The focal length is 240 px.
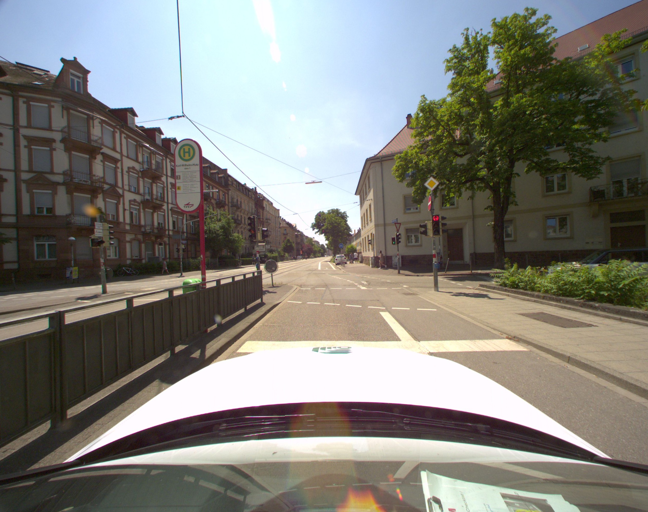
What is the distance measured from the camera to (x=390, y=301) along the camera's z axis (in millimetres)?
7994

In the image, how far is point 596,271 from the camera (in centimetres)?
589

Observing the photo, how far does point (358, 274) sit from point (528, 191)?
1383cm

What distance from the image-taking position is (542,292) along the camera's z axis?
693 centimetres

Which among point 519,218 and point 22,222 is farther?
point 22,222

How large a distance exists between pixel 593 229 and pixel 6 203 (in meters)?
43.2

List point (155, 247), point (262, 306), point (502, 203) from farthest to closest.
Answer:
point (155, 247), point (502, 203), point (262, 306)

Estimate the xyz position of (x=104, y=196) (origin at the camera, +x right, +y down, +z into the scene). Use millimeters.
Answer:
(-21701, -5548, 23438)

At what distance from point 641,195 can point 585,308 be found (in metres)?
15.1

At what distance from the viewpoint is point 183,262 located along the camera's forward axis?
2991 cm

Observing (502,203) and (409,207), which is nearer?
(502,203)

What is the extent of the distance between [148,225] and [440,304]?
33.7 metres

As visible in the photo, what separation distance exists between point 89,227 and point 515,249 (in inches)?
1388

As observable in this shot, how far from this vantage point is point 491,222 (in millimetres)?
16033

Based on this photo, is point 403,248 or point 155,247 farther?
point 155,247

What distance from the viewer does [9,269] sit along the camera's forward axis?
19.5m

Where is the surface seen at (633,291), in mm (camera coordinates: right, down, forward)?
(6936, 817, 5507)

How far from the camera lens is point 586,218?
1591 cm

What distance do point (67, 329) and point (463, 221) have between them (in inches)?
904

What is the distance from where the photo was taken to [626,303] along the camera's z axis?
5.26m

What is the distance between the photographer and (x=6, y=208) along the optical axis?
764 inches

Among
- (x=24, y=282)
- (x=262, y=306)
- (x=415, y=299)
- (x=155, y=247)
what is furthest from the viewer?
(x=155, y=247)

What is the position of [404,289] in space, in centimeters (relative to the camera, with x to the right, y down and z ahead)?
(326, 149, 1035)
